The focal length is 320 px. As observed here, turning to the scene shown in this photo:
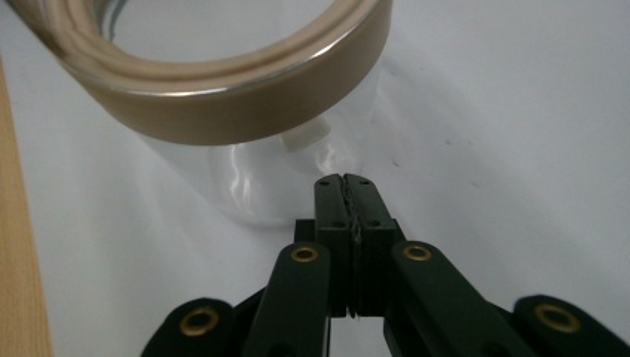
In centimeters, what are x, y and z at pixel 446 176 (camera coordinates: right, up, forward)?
(5.9, 0.1, 14.4)

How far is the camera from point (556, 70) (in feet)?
0.535

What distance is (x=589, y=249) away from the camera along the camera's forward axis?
0.421 feet

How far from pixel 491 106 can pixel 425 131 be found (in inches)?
1.41

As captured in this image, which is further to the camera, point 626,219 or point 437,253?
point 626,219

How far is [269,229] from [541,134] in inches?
5.22

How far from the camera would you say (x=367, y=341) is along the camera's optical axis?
0.121m

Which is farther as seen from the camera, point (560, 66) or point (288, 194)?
point (560, 66)

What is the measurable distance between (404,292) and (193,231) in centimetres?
10.6

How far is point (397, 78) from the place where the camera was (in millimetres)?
168

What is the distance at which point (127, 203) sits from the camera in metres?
0.149

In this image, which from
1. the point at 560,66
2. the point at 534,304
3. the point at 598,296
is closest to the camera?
the point at 534,304

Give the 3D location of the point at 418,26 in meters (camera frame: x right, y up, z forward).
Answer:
(0.058, 0.086, 0.181)

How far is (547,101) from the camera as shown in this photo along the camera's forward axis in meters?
0.156

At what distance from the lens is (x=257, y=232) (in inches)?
5.49

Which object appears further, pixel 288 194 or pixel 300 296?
pixel 288 194

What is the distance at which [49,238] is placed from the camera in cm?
14.4

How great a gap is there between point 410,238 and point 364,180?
0.165 feet

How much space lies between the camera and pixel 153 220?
0.475 feet

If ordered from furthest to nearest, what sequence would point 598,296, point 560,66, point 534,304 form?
point 560,66, point 598,296, point 534,304

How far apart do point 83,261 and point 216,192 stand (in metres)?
0.063

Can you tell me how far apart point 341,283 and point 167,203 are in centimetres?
10.4

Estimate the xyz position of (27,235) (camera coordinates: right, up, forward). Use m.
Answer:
(-0.133, -0.027, 0.148)
